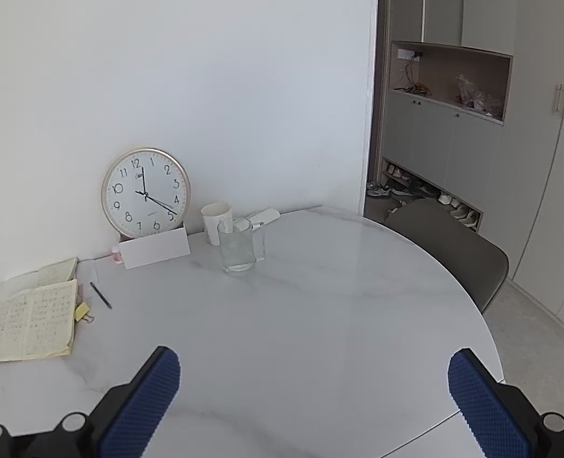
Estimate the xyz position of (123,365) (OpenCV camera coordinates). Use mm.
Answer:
(-328, 264, 580)

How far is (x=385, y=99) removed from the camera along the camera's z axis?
266.8 centimetres

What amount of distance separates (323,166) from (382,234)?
305 mm

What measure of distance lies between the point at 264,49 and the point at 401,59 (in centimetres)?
216.8

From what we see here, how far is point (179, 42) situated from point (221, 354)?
2.479ft

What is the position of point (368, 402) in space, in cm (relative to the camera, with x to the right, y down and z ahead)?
(14.3, 29.1, 49.5)

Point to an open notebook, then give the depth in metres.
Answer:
(34, 320), 0.640 metres

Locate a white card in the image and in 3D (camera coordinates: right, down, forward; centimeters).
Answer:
[156, 248], at (-34.3, 4.7, 86.3)

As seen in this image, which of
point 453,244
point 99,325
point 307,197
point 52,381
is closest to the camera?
point 52,381

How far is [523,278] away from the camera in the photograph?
1680 millimetres

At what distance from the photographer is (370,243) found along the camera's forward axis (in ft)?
3.04

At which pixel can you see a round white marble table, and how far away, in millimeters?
(293, 344), 622 millimeters

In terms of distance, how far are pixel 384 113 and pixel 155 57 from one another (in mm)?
2412

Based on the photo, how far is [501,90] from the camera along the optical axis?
5.563ft

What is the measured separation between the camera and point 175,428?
46.4cm

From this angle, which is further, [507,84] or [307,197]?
[507,84]

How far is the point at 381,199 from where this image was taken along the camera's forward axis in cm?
288.4

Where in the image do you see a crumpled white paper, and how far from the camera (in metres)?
[266,218], 1.035 metres

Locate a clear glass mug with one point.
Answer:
[241, 251]

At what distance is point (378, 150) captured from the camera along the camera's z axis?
291.9 centimetres

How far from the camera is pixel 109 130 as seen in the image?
30.63 inches

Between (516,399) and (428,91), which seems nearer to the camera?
(516,399)

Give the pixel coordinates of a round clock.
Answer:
(146, 193)
